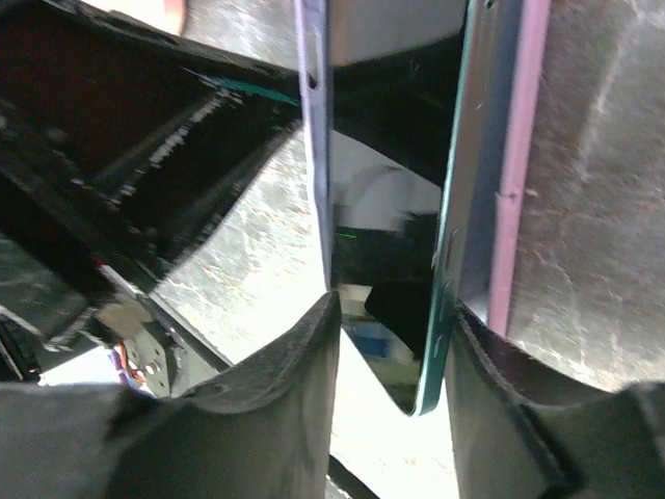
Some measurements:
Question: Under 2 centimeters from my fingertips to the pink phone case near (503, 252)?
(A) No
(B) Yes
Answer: A

